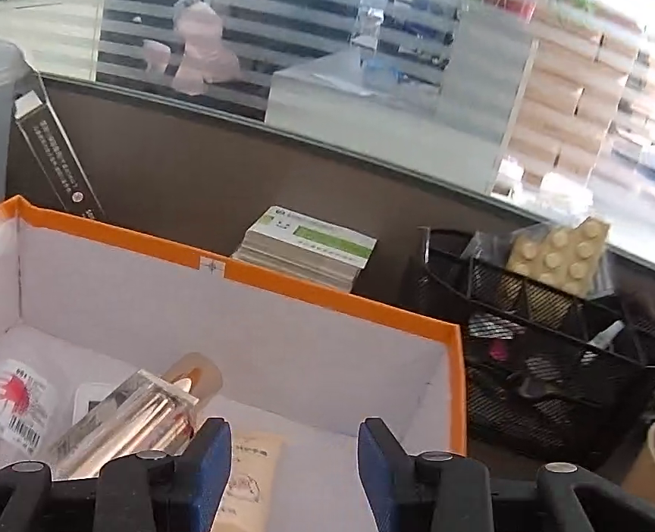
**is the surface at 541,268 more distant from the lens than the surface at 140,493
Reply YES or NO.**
YES

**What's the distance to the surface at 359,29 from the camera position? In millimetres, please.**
398

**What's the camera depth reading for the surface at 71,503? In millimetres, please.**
78

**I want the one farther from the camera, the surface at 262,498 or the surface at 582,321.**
surface at 582,321

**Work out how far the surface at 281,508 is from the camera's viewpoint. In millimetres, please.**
291

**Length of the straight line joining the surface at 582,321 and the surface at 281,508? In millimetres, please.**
248

